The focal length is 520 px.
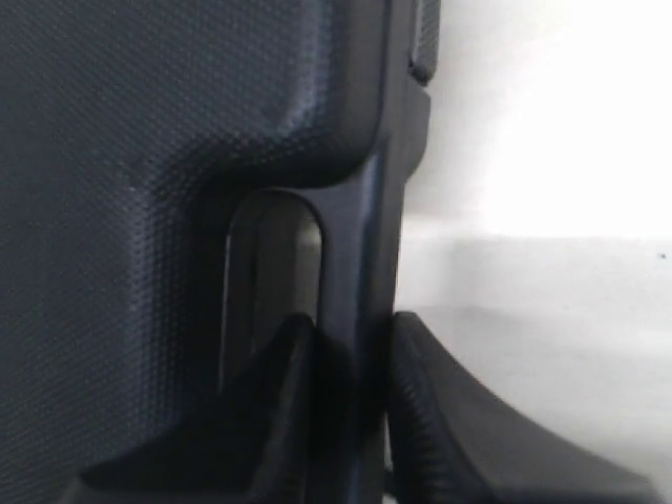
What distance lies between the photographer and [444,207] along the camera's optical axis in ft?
0.526

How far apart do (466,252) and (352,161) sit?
0.071 m

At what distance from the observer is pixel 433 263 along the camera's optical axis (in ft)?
0.531

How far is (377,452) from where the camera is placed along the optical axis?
0.268 feet

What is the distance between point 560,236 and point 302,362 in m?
0.089

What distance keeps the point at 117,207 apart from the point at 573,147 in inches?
4.66

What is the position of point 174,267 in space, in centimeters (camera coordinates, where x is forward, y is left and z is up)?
(10.5, 3.2, -0.7)

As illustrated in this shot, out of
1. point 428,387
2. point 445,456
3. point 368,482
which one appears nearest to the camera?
point 445,456

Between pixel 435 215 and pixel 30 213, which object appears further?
pixel 435 215

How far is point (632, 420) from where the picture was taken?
139 mm

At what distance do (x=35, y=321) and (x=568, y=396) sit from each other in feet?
0.454

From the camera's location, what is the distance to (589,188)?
5.63 inches

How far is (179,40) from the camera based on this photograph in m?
0.100

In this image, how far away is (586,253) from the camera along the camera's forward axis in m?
0.143

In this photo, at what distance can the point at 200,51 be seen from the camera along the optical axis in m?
0.098

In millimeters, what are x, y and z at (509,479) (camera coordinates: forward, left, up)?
(55, -18, -26)

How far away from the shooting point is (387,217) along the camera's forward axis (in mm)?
107

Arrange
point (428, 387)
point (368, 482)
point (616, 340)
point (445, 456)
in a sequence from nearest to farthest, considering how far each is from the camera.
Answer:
point (445, 456)
point (428, 387)
point (368, 482)
point (616, 340)

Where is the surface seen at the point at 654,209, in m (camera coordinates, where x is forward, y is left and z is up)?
(0.136, -0.083, 0.006)

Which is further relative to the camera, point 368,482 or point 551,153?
point 551,153

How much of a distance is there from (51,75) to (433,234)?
0.110 meters

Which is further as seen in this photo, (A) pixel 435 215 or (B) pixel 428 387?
(A) pixel 435 215

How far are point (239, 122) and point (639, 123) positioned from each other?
10.7 cm
